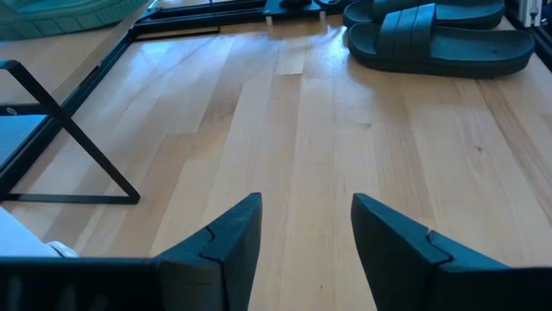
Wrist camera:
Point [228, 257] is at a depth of 6.5 cm.
